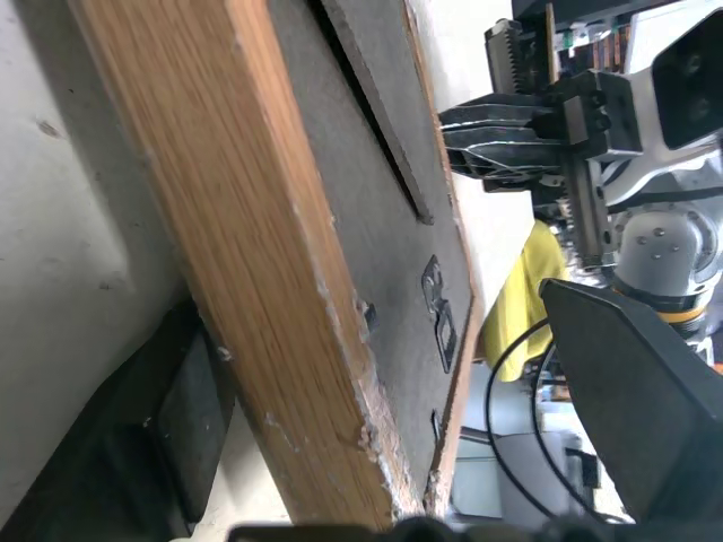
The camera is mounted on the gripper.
### Between the surface at (38, 80) and the surface at (240, 491), what's closest to the camera? Answer in a sentence.
When the surface at (38, 80) and the surface at (240, 491) are compared by distance to the camera, the closer is the surface at (38, 80).

### Between the surface at (367, 142) and the surface at (246, 296), what's closest to the camera? Answer in a sentence.
When the surface at (367, 142) and the surface at (246, 296) are compared by distance to the camera, the closer is the surface at (246, 296).

### Looking at this photo, what's the depth of the surface at (145, 403)? Round it. Answer in a sentence.
From the lens, the surface at (145, 403) is about 0.06 metres away.

### Please tell me the depth of the surface at (98, 271) as seen from the camera. Round it. Answer in a sentence.
The photo places the surface at (98, 271) at a depth of 0.07 metres.

### Estimate how far the surface at (38, 80) lies from the surface at (98, 271) in the physical scene. Round it. Answer in a sentence.
The direct distance between the surface at (98, 271) and the surface at (38, 80) works out to 0.03 metres.

